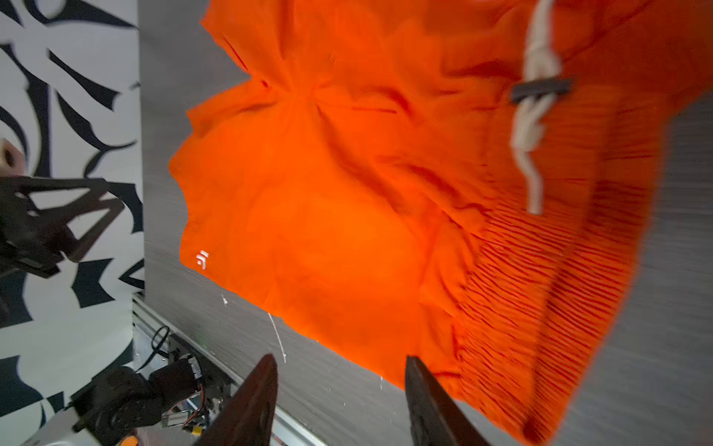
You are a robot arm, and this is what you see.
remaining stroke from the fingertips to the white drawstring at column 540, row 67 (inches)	4
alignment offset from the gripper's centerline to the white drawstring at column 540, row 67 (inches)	5 right; 4 up
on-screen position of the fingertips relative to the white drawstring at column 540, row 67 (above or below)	below
